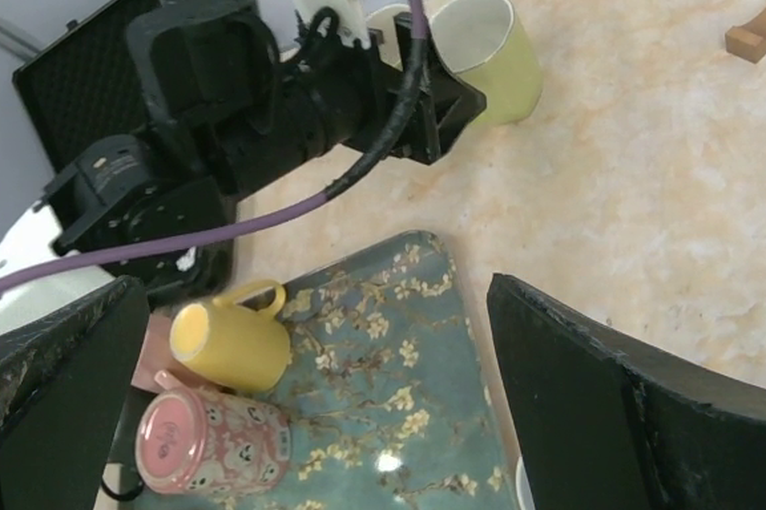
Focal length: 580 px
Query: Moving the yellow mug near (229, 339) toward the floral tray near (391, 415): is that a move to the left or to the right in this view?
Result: Right.
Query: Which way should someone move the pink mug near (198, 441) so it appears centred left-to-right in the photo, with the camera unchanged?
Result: Right.
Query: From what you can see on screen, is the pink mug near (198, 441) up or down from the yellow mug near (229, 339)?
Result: Down.
